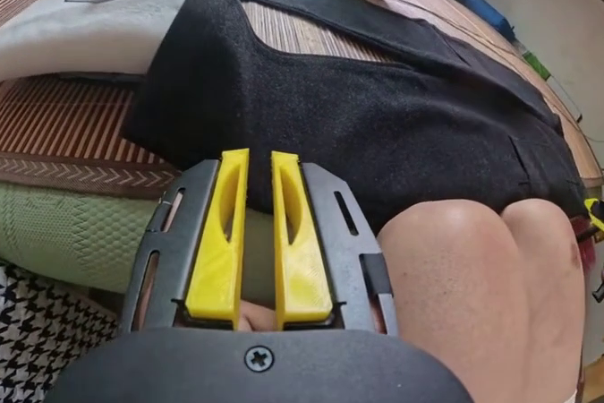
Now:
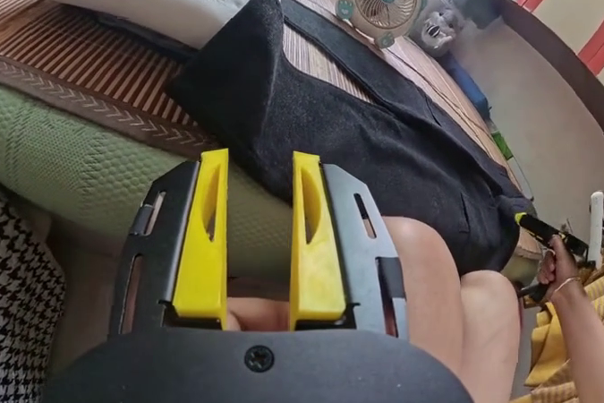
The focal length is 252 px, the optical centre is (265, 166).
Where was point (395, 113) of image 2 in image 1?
[414, 65]
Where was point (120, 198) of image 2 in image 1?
[116, 260]
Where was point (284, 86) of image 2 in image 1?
[269, 78]
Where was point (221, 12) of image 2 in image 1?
[156, 25]
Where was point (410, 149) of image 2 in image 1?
[441, 102]
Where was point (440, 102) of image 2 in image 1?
[461, 36]
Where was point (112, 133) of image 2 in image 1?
[90, 197]
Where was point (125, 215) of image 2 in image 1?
[128, 274]
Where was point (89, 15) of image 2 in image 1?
[50, 75]
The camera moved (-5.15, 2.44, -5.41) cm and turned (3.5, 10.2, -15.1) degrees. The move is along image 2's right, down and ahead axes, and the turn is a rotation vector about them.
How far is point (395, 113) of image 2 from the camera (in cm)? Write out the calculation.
In image 1: (414, 65)
Lens distortion: too large to triangulate
Estimated depth ≈ 53.2 cm
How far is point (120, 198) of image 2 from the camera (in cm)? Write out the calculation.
In image 1: (116, 260)
Lens distortion: too large to triangulate
Estimated depth ≈ 22.8 cm
